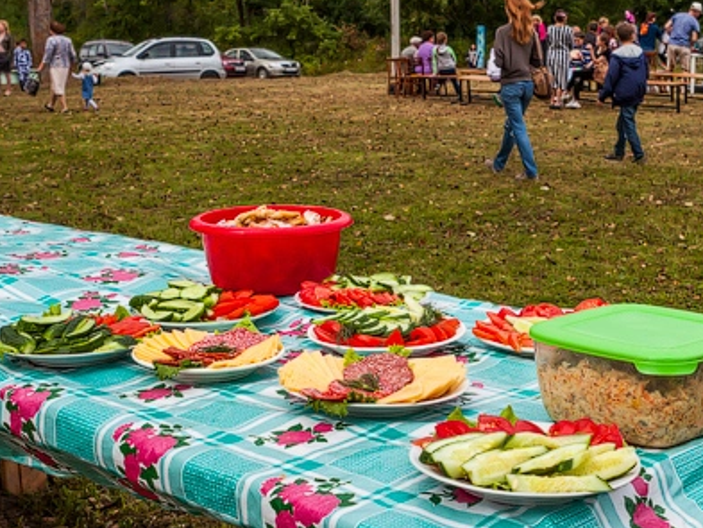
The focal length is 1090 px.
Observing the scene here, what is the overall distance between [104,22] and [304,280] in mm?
56839

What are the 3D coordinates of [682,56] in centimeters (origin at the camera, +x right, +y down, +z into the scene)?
(703, -440, 2245)

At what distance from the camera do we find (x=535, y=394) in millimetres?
2086

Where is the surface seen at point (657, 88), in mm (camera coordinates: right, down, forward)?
(6019, -3441, 20842)

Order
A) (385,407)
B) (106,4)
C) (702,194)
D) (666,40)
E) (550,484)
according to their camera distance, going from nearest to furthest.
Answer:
(550,484)
(385,407)
(702,194)
(666,40)
(106,4)

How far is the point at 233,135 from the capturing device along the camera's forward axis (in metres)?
15.7

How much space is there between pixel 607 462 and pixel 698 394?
0.25m

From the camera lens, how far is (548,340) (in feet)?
5.89

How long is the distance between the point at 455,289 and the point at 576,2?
147ft

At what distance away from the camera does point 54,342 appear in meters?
2.32

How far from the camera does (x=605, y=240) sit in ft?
27.3

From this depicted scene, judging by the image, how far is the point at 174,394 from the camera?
2160 millimetres

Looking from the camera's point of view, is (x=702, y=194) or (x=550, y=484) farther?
(x=702, y=194)

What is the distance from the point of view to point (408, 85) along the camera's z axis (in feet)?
75.9

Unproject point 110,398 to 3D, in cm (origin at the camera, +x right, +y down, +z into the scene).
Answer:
(-46, 26, 214)

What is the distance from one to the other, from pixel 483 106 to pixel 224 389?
61.3 feet

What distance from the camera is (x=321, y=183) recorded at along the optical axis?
11386 mm

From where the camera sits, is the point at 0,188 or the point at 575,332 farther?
the point at 0,188

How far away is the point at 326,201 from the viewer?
10.4 metres

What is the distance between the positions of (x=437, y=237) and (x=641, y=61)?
5034 mm

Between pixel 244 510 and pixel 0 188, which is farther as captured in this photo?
pixel 0 188

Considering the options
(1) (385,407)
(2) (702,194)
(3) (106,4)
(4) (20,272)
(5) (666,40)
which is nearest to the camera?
(1) (385,407)

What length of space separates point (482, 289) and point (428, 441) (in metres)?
5.21
